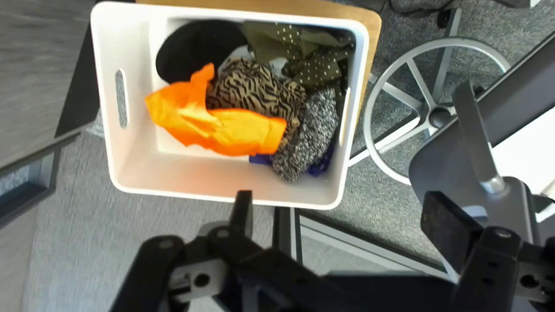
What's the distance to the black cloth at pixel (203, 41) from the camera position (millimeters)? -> 540 mm
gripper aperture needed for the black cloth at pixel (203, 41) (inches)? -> 2.9 in
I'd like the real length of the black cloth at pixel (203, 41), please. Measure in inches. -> 6.3 in
